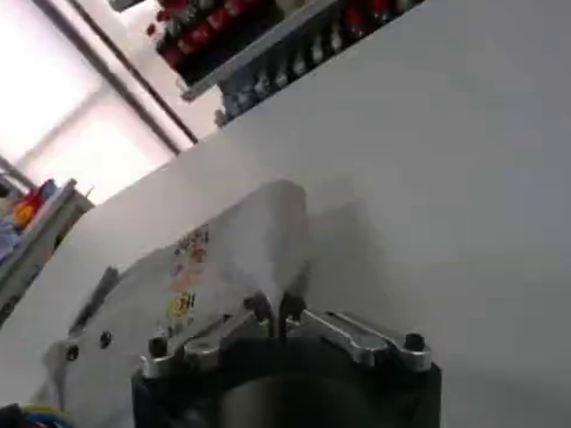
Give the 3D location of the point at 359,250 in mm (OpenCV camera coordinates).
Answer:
(47, 24, 254)

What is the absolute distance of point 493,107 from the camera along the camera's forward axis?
272 millimetres

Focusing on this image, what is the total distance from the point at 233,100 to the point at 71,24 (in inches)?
43.01

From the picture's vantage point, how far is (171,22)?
1.27 meters

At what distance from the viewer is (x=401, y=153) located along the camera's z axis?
296 mm

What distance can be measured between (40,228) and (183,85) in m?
0.68

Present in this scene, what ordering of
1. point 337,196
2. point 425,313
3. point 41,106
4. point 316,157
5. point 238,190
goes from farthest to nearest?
point 41,106 → point 238,190 → point 316,157 → point 337,196 → point 425,313

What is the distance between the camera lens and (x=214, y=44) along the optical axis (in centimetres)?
130.6

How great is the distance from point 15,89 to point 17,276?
1733mm

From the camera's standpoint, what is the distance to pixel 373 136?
1.103 feet

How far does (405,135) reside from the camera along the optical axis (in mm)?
311

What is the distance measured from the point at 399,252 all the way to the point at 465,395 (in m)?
0.09

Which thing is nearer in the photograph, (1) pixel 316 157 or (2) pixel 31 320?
(1) pixel 316 157

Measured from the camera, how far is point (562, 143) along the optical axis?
220 mm

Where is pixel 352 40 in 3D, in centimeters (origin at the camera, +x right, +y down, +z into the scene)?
(20.4, -53.5, 122.7)

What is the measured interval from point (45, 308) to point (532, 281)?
23.83 inches

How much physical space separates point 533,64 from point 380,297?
0.20 meters

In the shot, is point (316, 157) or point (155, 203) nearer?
point (316, 157)

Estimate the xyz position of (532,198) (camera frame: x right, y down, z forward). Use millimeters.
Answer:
(127, -8, 207)

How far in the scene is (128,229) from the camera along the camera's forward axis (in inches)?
22.00

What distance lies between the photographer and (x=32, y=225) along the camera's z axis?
113.3 centimetres

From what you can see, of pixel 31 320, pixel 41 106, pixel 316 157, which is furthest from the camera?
pixel 41 106
